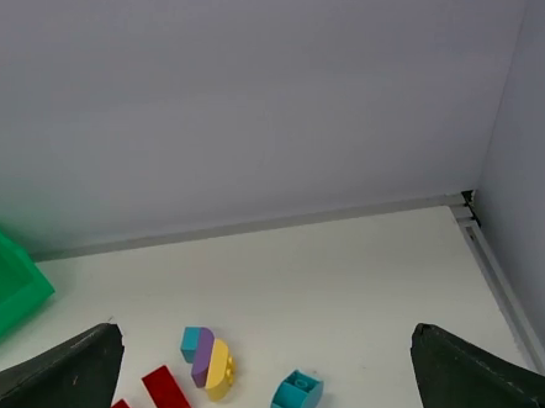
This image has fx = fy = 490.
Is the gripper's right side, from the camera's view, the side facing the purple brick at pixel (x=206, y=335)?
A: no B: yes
A
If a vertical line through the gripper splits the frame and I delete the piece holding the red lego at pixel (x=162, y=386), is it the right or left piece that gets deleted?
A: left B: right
A
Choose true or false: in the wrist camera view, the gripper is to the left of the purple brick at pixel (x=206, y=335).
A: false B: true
A
